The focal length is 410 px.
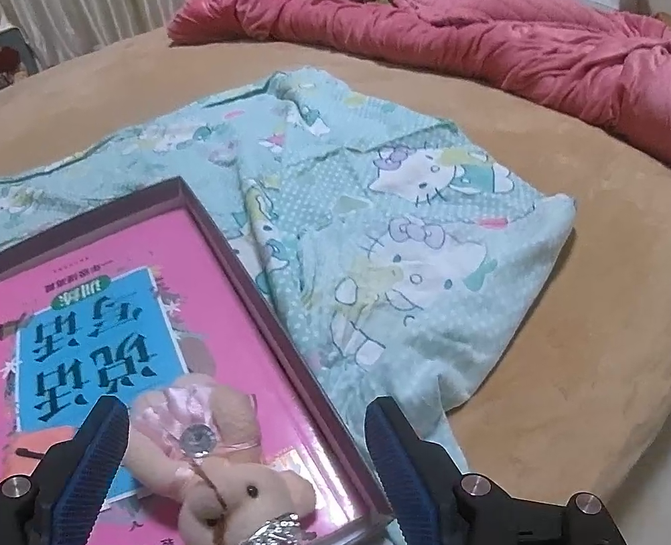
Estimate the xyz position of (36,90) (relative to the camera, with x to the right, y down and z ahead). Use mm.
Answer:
(-886, -595, 943)

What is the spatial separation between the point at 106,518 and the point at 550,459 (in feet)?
0.742

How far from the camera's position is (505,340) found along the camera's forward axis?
0.718 feet

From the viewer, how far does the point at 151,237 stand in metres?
0.309

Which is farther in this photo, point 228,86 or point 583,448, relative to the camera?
point 228,86

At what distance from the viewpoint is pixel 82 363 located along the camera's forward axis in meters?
0.218

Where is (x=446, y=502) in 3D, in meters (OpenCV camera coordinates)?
(0.025, 0.047, 0.075)

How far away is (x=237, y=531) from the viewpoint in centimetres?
12.6

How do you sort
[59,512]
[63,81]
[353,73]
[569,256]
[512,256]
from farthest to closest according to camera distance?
[63,81], [353,73], [569,256], [512,256], [59,512]

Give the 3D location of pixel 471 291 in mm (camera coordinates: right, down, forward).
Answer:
(78, 10, 229)

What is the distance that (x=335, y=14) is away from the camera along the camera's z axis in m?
0.691

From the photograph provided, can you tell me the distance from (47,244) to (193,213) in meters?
0.132

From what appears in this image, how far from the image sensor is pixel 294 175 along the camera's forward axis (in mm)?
350

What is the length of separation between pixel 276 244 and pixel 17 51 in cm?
259.5

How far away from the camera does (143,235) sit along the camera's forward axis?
0.313 m

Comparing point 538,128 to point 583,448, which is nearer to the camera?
point 583,448

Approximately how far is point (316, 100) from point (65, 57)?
2.564m

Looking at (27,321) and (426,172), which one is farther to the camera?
(426,172)

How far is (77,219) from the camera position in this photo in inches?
11.72

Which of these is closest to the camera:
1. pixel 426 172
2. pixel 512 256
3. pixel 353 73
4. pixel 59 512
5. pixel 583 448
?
pixel 59 512

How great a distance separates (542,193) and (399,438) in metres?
0.298

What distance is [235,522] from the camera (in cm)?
12.7

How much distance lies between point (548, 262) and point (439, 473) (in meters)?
0.206
